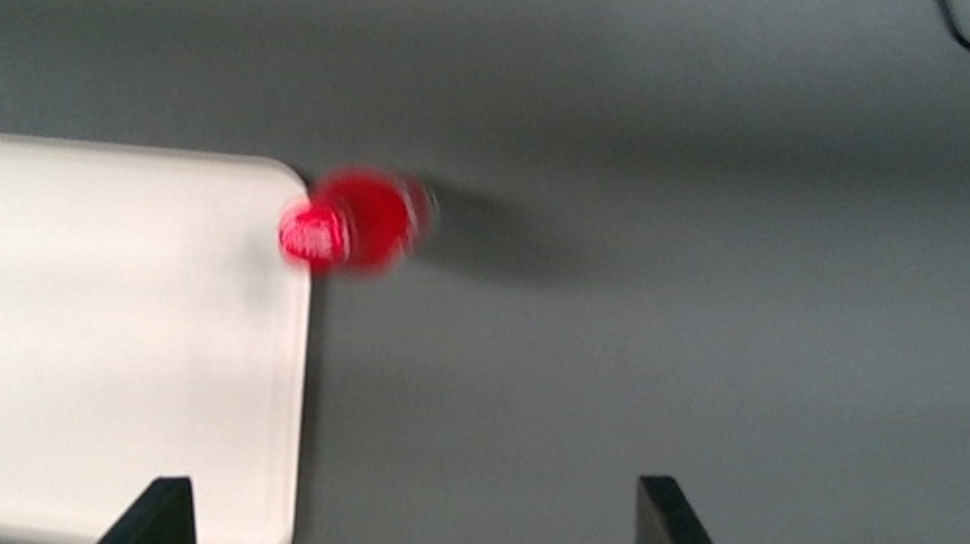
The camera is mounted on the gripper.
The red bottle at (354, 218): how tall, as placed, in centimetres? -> 16.5
